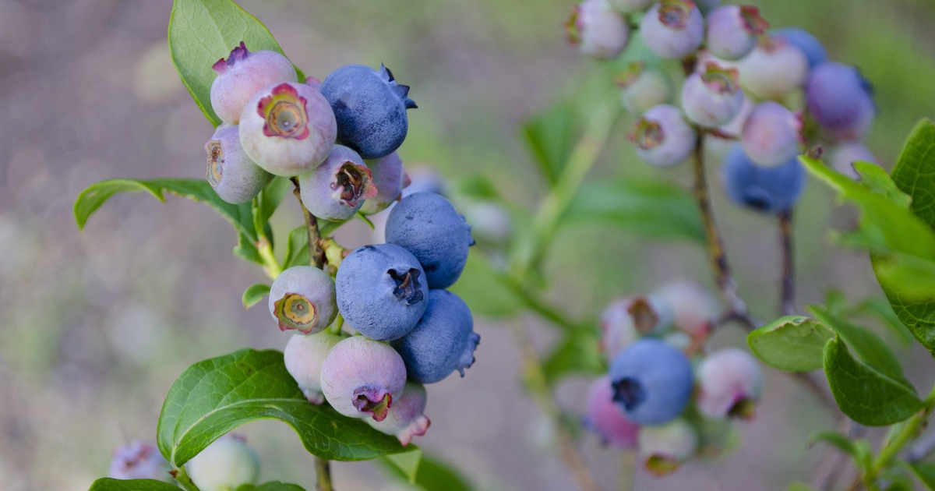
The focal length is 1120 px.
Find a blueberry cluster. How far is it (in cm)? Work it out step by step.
Location: (308, 134)
Endpoints: (214, 111), (397, 156)
Apparent size = √((397 − 214)² + (156 − 111)²) = 188 px
True size ≈ 2.7 cm
Depth = focal length × true size ÷ apparent size = 1120 × 2.7 ÷ 188 = 16.1 cm
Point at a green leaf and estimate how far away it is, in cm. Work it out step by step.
Location: (254, 400)
Endpoints: (167, 397), (398, 441)
Apparent size = √((398 − 167)² + (441 − 397)²) = 235 px
True size ≈ 3.6 cm
Depth = focal length × true size ÷ apparent size = 1120 × 3.6 ÷ 235 = 17.2 cm
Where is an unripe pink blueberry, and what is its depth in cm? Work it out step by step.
Location: (288, 128)
Endpoints: (240, 126), (336, 131)
Apparent size = √((336 − 240)² + (131 − 126)²) = 96 px
True size ≈ 1.3 cm
Depth = focal length × true size ÷ apparent size = 1120 × 1.3 ÷ 96 = 15.2 cm
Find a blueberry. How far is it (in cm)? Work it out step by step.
Location: (382, 291)
Endpoints: (364, 246), (399, 337)
Apparent size = √((399 − 364)² + (337 − 246)²) = 97 px
True size ≈ 1.4 cm
Depth = focal length × true size ÷ apparent size = 1120 × 1.4 ÷ 97 = 16.2 cm
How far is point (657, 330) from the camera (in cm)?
23.9
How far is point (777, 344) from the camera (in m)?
0.174
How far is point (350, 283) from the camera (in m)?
0.158
